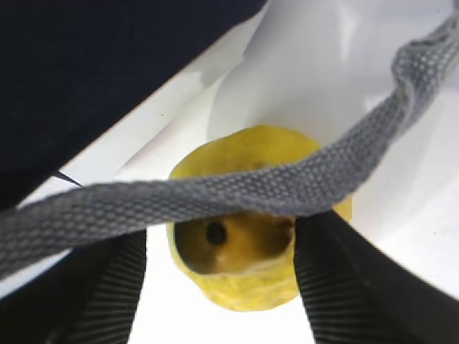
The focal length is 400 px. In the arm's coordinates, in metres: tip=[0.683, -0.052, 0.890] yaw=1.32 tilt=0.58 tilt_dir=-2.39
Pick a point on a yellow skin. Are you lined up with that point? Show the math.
Yellow skin: pixel (241, 249)
Spot straight below the gripper: (217, 222)
Error right in the image ~ 0.008 m
Error up in the image ~ -0.006 m
Image right, in the arm's axes = (cos(yaw), sin(yaw)) = (cos(1.32), sin(1.32)) = (0.248, 0.969)
Image up, in the arm's axes = (-sin(yaw), cos(yaw)) = (-0.969, 0.248)
Move = error right * image right + error up * image up = 0.008 * (0.248, 0.969) + (-0.006) * (-0.969, 0.248) = (0.008, 0.006) m
Target = tip + move = (0.683, -0.052) + (0.008, 0.006) = (0.691, -0.046) m
Length of the move = sqrt(0.008**2 + 0.006**2) = 0.010 m
Lined up (within 0.02 m)? 0.010 < 0.02, so yes
